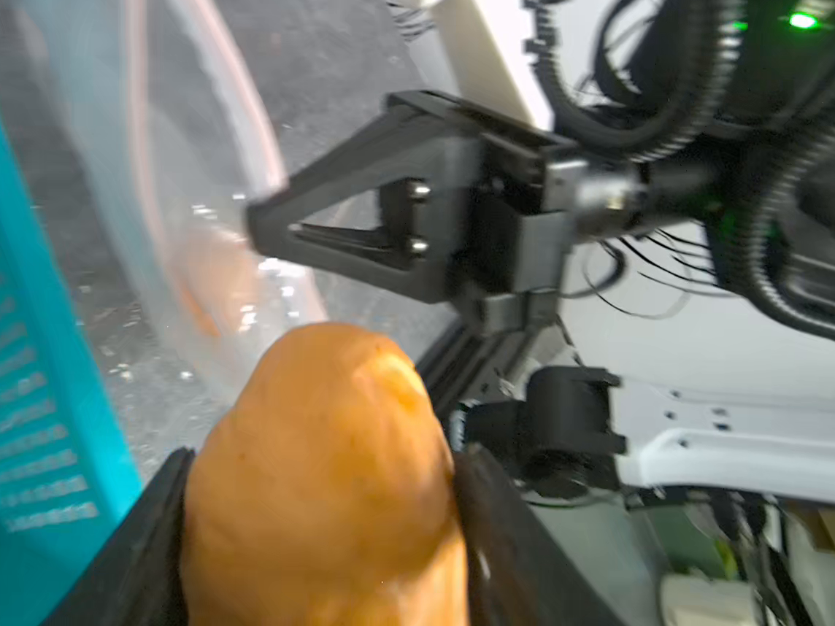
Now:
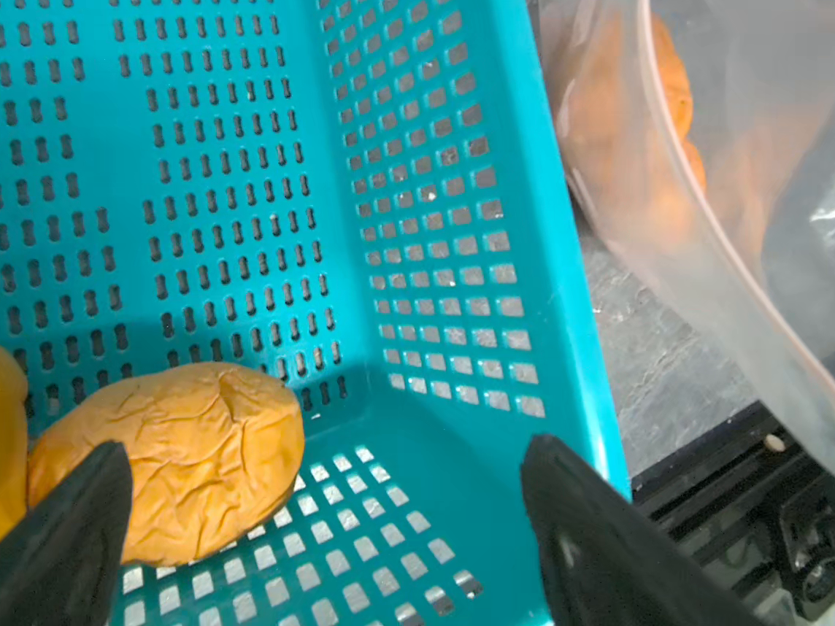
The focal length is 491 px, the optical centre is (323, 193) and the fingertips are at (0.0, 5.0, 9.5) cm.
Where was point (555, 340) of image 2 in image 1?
[83, 448]
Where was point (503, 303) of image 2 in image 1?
[53, 430]
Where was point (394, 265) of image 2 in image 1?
out of view
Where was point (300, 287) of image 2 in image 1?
out of view
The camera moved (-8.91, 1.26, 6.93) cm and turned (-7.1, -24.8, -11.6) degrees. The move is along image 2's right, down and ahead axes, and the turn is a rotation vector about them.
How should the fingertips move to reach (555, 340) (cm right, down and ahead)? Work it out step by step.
Match in image 1: (83, 448)
Lens distortion: small
Without the rotation = (83, 448) rotated by (7.1, 24.8, 11.6) degrees = (284, 326)
Shift in x = 284 − 555 = -271 px
Pixels from centre = 284 − 323 = -39 px
Depth = (focal length × move right − pixels from centre × move ahead) / shift = (491 × (-8.91) − (-39) × 6.93) / (-271) = (-4374.81 − (-270.27)) / (-271) = -4104.54 / (-271) = 15.1 cm
Right of the camera ≈ 7.1 cm
Down from the camera ≈ 4.2 cm
From the fingertips = (right, down, depth) − fingertips = (7.1, 4.2, 15.1) − (0.0, 5.0, 9.5) = (7.1, -0.8, 5.6) cm
Would closing now pinch that exact spot? no
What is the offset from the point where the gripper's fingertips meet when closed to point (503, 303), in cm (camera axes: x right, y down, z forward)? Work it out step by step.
Match in image 1: (53, 430)
Lens distortion: small
Without the rotation = (53, 430) rotated by (7.1, 24.8, 11.6) degrees = (265, 304)
Shift in x = 265 − 503 = -238 px
Pixels from centre = 265 − 323 = -58 px
Depth = (focal length × move right − pixels from centre × move ahead) / shift = (491 × (-8.91) − (-58) × 6.93) / (-238) = (-4374.81 − (-401.94)) / (-238) = -3972.87 / (-238) = 16.7 cm
Right of the camera ≈ 6.1 cm
Down from the camera ≈ 3.5 cm
From the fingertips = (right, down, depth) − fingertips = (6.1, 3.5, 16.7) − (0.0, 5.0, 9.5) = (6.1, -1.5, 7.2) cm
Would closing now pinch that exact spot? no
